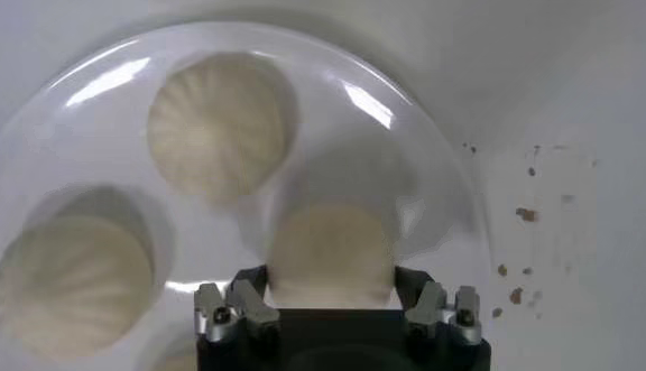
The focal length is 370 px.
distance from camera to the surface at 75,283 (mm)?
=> The depth is 190 millimetres.
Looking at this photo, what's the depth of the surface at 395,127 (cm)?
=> It's 23.2 centimetres away.
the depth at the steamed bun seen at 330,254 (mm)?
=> The depth is 221 millimetres.
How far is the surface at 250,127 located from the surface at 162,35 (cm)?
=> Just about 7.2 centimetres.
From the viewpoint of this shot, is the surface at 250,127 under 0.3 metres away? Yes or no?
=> Yes.
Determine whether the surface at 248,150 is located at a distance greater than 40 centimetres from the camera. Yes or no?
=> No.
